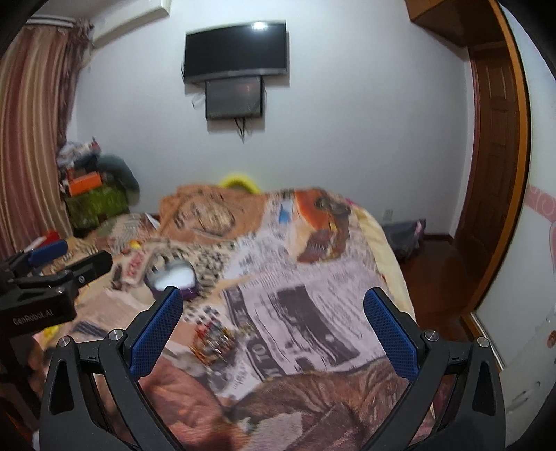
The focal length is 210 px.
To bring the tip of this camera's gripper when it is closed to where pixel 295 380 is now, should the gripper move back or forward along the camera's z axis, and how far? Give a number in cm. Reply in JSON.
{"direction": "forward", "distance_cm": 5.4}

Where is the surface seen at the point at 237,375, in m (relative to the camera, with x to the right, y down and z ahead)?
(-0.034, 0.153, 0.184)

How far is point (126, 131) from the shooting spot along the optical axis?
1382 millimetres

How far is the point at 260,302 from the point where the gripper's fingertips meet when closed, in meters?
0.21

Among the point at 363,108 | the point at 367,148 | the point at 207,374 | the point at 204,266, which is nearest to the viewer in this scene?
the point at 207,374

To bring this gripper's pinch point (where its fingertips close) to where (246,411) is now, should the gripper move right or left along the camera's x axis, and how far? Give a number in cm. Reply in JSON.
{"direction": "left", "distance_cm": 2.3}

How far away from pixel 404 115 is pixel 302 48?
2.994 ft

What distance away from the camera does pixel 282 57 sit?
1093mm

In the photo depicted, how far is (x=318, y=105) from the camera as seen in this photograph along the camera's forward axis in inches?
51.03

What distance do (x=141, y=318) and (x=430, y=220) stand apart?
220.4 centimetres

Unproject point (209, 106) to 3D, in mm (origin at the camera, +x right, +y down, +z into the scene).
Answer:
(-422, -845, 1261)

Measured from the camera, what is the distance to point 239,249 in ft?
1.68

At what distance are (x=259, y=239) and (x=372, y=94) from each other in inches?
56.70

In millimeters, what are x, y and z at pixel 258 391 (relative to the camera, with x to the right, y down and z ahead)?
(-12, 157, 163)

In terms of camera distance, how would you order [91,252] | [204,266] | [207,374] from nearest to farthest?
1. [207,374]
2. [204,266]
3. [91,252]

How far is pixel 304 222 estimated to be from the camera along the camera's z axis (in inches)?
28.72

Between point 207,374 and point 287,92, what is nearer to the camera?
point 207,374

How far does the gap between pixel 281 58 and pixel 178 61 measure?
2.608ft

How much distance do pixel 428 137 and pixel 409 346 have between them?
1932 millimetres

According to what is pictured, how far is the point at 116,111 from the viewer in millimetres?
1300

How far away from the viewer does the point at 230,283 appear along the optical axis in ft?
1.32

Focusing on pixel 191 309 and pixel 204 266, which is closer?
pixel 191 309

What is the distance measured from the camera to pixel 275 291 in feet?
1.15

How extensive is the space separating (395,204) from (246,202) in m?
1.35

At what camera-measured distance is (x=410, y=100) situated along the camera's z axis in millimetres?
1190

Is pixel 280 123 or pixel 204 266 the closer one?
pixel 204 266

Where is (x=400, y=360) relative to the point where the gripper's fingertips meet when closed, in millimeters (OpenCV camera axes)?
(56, 21, -61)
